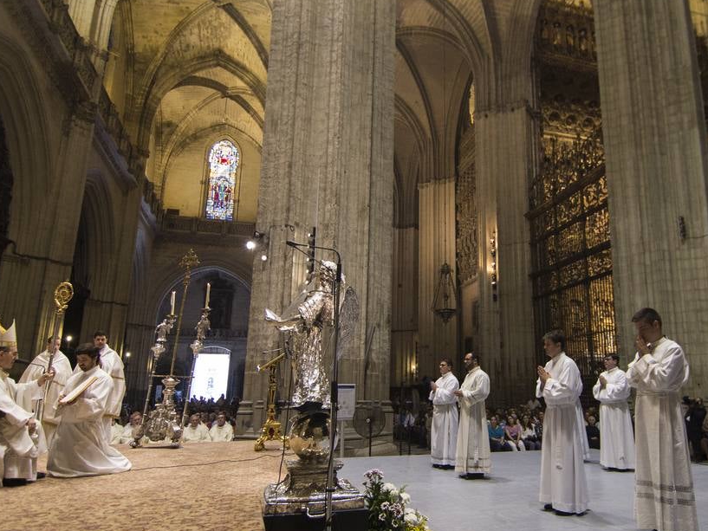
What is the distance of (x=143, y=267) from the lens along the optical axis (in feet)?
91.0

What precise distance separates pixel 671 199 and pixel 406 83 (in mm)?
16451

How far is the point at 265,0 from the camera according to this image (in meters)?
19.6

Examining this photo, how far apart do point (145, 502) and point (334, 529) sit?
128 cm

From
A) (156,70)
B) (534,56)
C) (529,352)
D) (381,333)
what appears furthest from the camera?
(156,70)

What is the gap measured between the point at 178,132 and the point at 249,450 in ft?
81.5

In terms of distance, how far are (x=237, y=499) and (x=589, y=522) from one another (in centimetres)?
287

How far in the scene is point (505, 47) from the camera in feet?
62.8

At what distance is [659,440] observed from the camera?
391 cm

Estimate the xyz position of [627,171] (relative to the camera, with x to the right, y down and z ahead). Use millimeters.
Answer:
(5614, -1921, 11027)

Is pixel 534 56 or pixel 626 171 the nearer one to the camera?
pixel 626 171

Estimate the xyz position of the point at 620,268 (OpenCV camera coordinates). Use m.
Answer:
(5.40, 0.05, 10.97)

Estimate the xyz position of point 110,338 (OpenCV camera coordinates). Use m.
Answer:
(-8.31, 2.51, 21.48)

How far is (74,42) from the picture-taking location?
1586 cm

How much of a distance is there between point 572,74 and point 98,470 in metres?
18.9

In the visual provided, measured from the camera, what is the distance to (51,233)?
15.8m

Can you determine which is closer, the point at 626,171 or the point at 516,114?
the point at 626,171

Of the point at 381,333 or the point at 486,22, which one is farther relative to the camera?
the point at 486,22

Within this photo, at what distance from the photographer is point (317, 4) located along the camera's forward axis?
1026cm

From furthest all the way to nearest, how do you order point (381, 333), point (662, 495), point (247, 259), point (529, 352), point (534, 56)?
point (247, 259) > point (534, 56) > point (529, 352) > point (381, 333) > point (662, 495)

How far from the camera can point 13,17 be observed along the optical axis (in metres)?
12.9

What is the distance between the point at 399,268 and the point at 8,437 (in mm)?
22135

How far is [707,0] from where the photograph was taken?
19.8m
